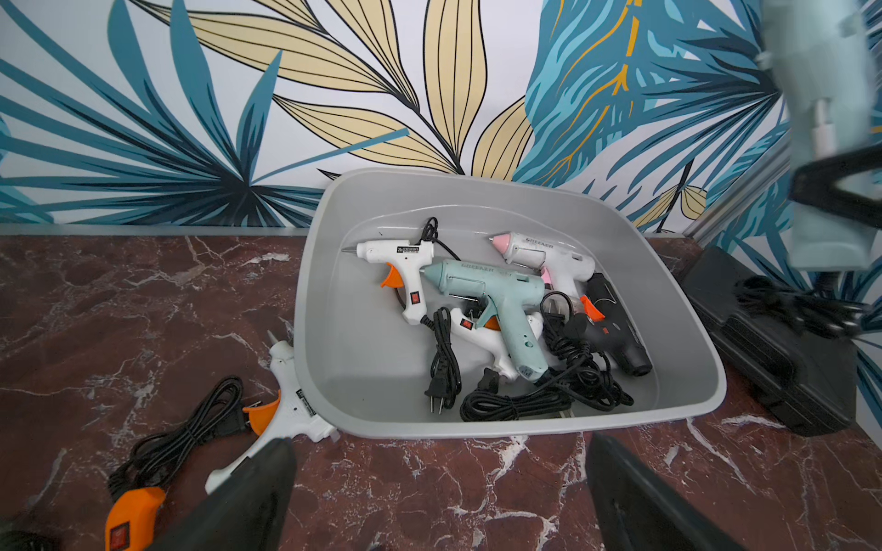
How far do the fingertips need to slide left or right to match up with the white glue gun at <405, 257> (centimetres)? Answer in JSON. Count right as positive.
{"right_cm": -4.4}

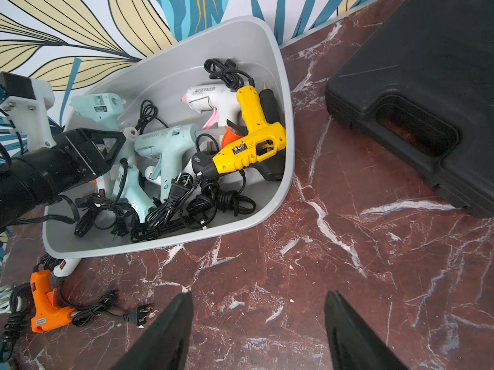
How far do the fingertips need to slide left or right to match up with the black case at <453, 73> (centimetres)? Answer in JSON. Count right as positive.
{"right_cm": 21.5}

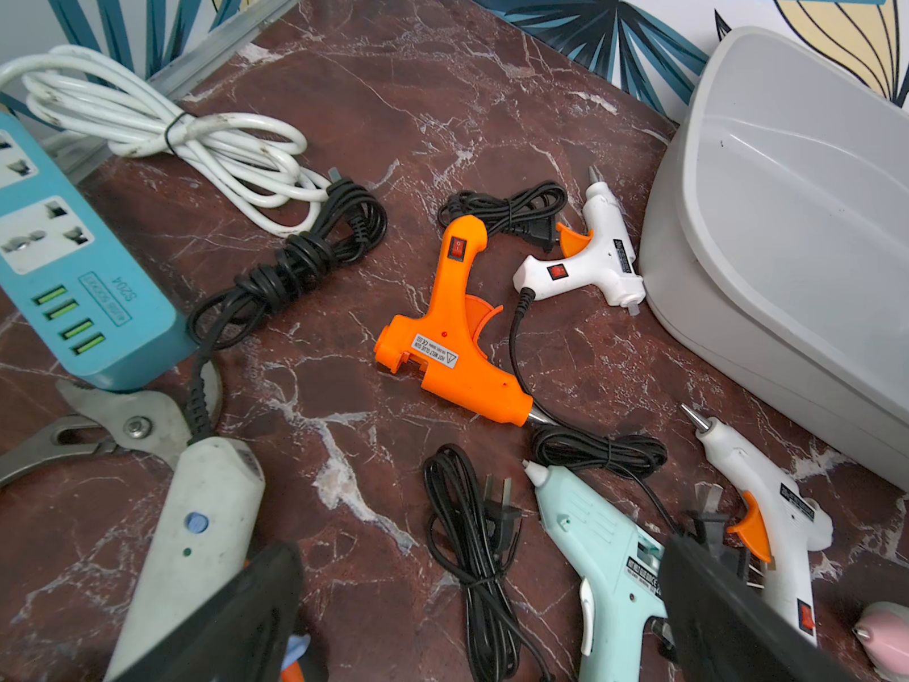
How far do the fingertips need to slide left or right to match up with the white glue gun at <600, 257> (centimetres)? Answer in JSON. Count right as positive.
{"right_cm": 9.3}

